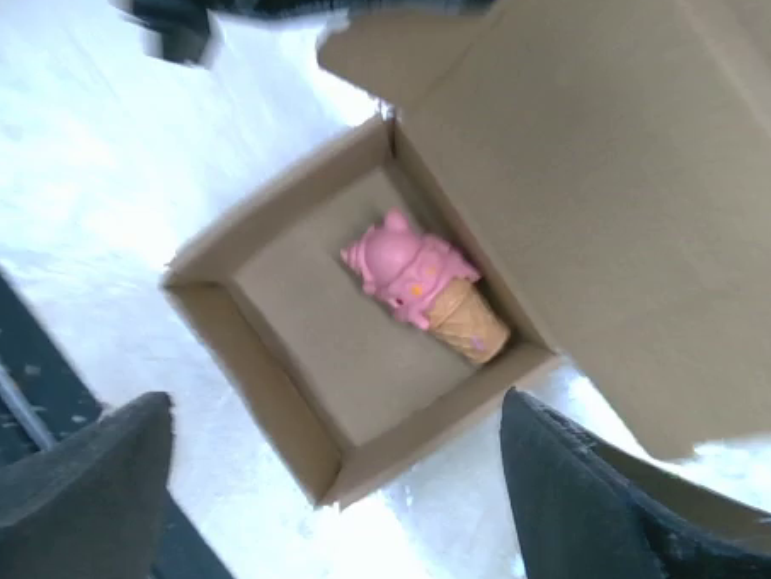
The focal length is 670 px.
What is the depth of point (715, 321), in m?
0.18
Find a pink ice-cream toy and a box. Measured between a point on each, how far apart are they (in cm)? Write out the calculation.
Pink ice-cream toy: pixel (412, 271), depth ≈ 26.7 cm
Box: pixel (639, 140), depth ≈ 18.0 cm
Offset across the image ≈ 5.9 cm
Depth offset = 26.7 − 18.0 = 8.7 cm
Straight-line distance = √(offset across the image² + depth offset²) = √(5.9² + 8.7²) = 10.5 cm
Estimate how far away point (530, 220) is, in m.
0.22
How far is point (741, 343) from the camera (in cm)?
18.0
